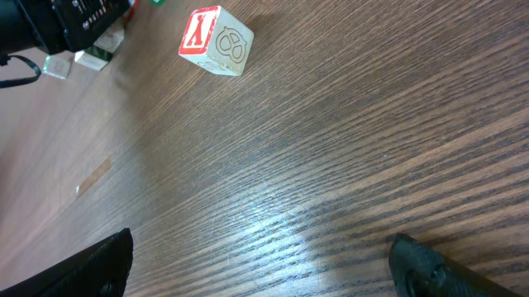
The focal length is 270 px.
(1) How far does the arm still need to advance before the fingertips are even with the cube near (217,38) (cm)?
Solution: 9.2 cm.
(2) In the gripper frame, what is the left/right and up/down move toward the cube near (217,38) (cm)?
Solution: 2.6 cm to the left, then 6.5 cm up.
